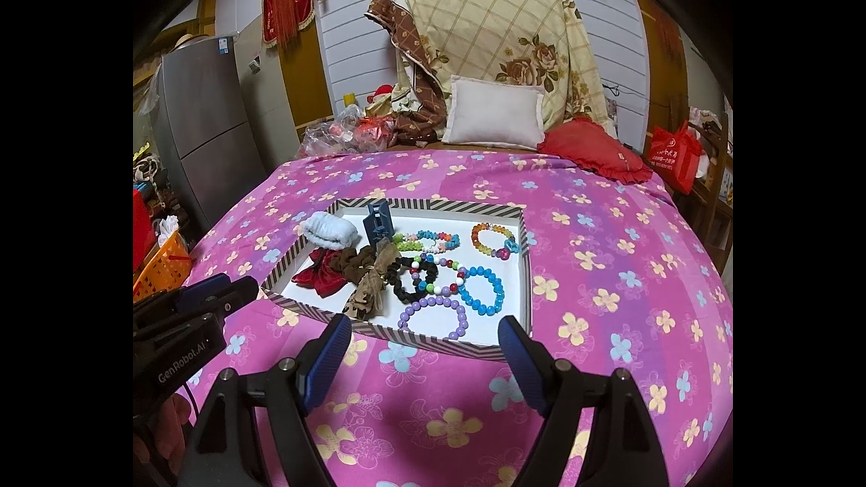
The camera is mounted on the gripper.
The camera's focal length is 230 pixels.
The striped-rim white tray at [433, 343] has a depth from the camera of nineteen centimetres.
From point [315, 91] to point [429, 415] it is one hundred fifty-three centimetres.
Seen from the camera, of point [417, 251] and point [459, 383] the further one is point [417, 251].
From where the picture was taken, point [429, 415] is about seventeen centimetres away.
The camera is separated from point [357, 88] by ninety-seven centimetres.
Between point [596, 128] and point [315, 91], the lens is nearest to point [596, 128].
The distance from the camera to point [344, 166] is sixty-seven centimetres.
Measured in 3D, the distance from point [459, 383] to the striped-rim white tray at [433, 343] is five centimetres.
